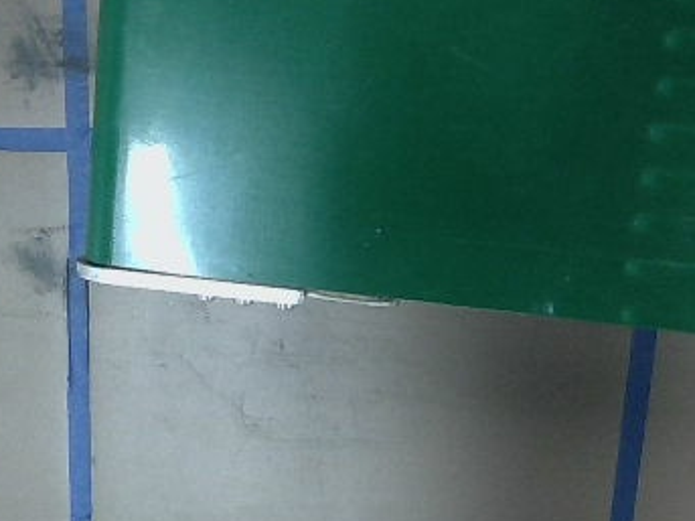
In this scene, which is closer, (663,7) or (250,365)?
(663,7)

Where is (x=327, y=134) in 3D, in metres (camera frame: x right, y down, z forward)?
(-0.007, -0.043, 0.323)

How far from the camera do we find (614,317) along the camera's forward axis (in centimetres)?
33.4

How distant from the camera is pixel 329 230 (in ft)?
1.08

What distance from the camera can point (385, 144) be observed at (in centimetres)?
32.4

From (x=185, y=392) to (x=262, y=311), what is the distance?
0.05 meters

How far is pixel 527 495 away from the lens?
0.42 meters

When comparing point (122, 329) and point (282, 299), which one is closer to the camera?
point (282, 299)

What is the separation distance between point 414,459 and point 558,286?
12.3cm

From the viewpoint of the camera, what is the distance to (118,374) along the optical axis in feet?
1.35

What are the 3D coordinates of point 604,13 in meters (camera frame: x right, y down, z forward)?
(0.084, -0.081, 0.317)

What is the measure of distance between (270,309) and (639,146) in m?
0.16

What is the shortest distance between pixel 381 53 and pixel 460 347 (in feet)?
0.47

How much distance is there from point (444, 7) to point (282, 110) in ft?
0.21

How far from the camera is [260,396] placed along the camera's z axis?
0.41 meters

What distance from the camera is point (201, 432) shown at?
416 millimetres

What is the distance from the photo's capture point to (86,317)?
1.331ft

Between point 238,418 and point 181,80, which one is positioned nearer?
point 181,80

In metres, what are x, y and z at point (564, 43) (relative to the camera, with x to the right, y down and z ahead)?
(0.072, -0.072, 0.319)

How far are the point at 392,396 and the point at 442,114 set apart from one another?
14.1 centimetres

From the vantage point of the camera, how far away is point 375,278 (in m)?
0.33
